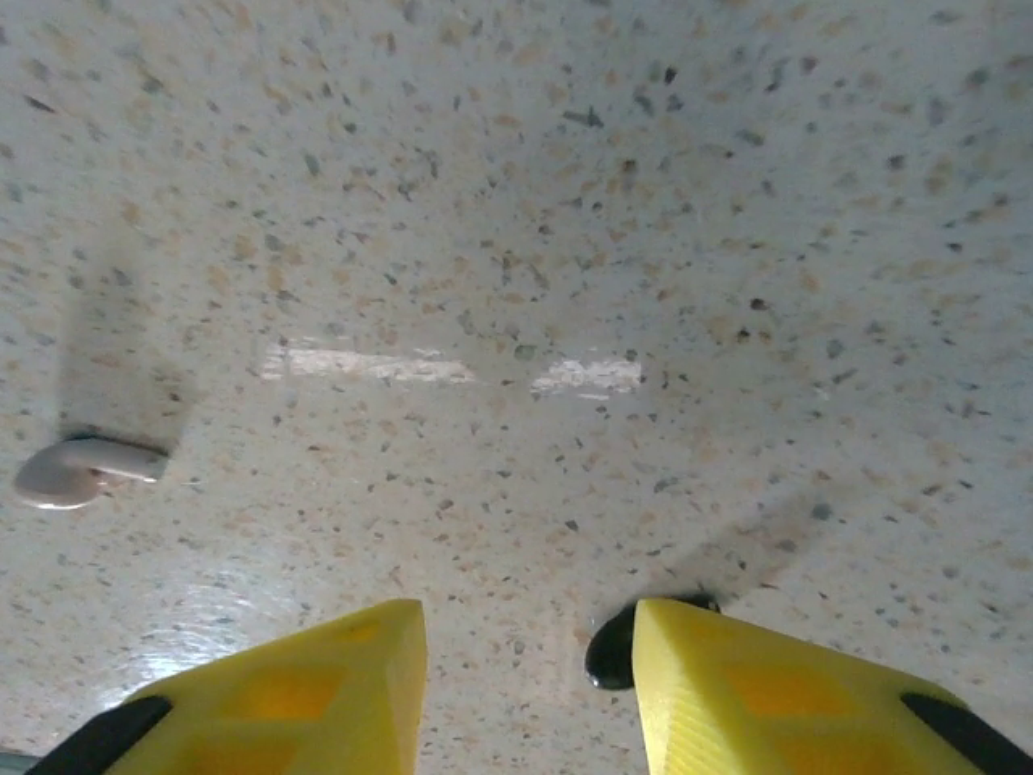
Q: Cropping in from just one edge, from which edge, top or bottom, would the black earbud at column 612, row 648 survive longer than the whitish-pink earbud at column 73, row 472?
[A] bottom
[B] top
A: B
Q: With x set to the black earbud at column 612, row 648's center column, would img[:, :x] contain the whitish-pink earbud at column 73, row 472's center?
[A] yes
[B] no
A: A
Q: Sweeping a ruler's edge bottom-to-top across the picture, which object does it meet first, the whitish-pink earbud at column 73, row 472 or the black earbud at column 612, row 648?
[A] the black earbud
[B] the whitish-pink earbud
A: A
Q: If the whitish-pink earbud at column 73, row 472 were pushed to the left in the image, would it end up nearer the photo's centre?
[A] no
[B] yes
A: A
